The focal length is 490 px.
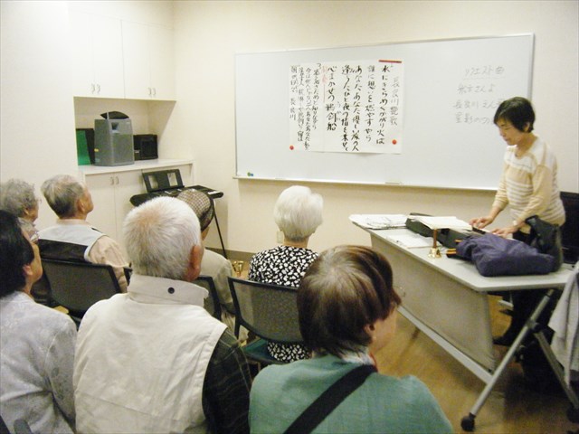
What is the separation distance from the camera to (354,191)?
14.9 feet

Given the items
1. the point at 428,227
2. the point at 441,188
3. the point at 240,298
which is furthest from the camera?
the point at 441,188

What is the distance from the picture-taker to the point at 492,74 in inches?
151

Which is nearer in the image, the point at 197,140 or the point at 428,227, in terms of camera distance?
the point at 428,227

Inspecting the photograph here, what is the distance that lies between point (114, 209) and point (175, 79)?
5.37ft

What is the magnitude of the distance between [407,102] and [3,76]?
10.1 feet

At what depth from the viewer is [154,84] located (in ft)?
16.3

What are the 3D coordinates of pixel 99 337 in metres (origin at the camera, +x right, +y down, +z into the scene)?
(-0.48, 0.31, 1.24)

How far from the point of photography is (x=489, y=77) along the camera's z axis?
12.6 feet

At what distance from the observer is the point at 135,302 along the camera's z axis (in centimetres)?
125

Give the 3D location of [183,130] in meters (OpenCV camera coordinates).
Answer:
(-1.15, -0.94, 5.29)

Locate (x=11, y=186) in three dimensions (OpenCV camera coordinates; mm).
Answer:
(-1417, -154, 2488)

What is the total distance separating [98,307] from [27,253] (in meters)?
0.30

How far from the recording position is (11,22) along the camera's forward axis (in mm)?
3387

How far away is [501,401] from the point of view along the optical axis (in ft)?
8.63

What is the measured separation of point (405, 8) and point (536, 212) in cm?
219

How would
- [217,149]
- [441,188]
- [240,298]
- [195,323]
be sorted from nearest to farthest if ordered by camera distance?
[195,323] < [240,298] < [441,188] < [217,149]

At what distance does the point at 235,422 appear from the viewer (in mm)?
1209

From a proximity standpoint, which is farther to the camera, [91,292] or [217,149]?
[217,149]

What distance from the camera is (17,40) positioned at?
135 inches

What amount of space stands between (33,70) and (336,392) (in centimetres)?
357

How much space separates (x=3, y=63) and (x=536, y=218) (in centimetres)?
351
